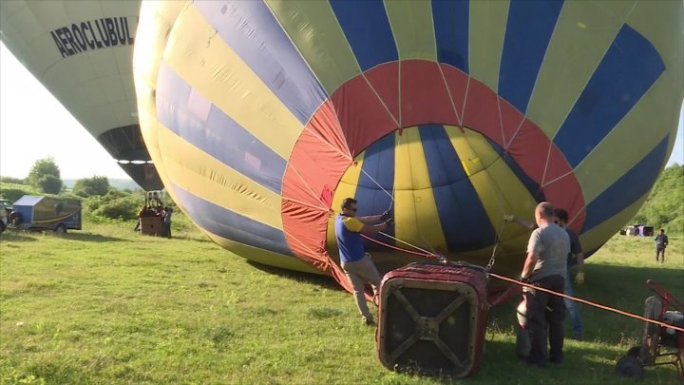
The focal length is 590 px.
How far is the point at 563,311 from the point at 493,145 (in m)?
1.39

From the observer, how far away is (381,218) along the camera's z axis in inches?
196

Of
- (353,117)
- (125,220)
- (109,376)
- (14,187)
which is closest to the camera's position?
(109,376)

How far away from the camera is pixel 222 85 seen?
573cm

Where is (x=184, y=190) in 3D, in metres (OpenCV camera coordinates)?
(-1.91, -0.02, 7.20)

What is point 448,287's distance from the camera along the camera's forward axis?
3.79 metres

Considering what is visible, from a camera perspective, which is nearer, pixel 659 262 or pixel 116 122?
pixel 659 262

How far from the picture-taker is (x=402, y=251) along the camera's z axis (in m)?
5.23

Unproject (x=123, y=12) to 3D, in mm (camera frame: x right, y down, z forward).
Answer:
(-7199, -5903, 19484)

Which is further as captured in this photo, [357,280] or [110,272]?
[110,272]

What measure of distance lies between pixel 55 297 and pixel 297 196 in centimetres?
314

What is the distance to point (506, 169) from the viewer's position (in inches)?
189

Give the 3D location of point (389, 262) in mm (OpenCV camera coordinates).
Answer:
(443, 650, 5477)

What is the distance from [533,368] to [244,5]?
13.3ft

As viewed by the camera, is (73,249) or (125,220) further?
(125,220)

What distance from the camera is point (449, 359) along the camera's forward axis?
12.6 ft

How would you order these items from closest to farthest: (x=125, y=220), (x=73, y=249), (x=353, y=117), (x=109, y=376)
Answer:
(x=109, y=376) < (x=353, y=117) < (x=73, y=249) < (x=125, y=220)

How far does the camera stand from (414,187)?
16.2 ft

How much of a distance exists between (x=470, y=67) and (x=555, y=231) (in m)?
1.55

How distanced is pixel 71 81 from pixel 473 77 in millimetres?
18841

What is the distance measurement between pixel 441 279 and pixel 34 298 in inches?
181

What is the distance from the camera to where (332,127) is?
4.86 metres

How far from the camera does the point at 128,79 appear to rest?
806 inches
